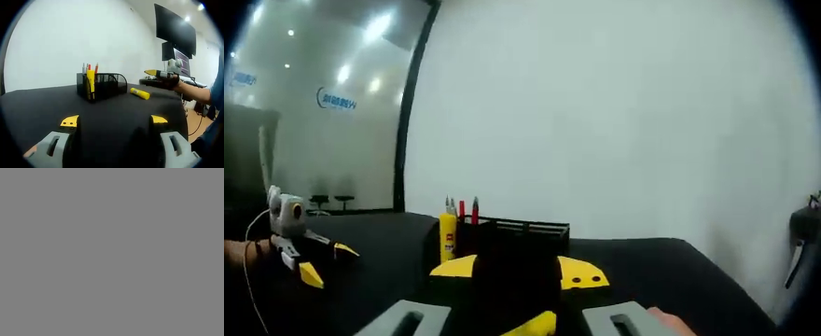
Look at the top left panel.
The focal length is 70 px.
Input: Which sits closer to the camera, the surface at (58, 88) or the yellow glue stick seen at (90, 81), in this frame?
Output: The yellow glue stick seen at (90, 81)
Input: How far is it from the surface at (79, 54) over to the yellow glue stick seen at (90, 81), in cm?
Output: About 41.5 cm
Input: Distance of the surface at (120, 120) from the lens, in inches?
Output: About 6.0 in
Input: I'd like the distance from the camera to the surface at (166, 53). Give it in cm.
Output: About 92.9 cm
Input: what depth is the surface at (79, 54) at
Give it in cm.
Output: About 54.1 cm
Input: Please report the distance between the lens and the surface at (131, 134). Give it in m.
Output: About 0.107 m
